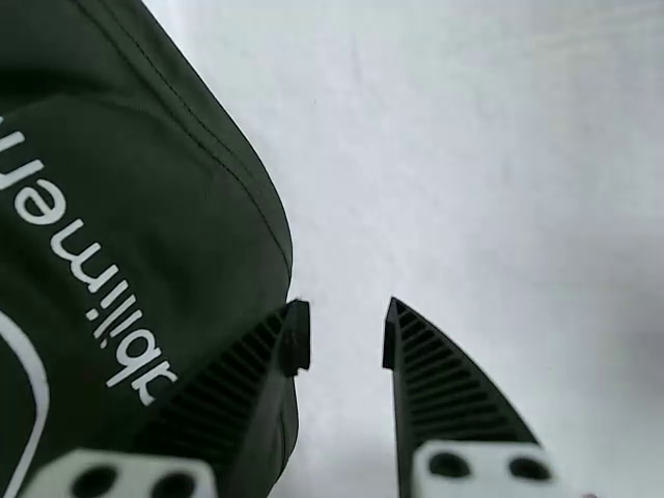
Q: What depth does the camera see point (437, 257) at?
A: 19.2 centimeters
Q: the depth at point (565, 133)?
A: 17.5 centimeters
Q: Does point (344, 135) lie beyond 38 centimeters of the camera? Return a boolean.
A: false
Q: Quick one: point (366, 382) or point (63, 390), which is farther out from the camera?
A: point (366, 382)
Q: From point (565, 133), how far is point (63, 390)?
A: 18.7 centimeters
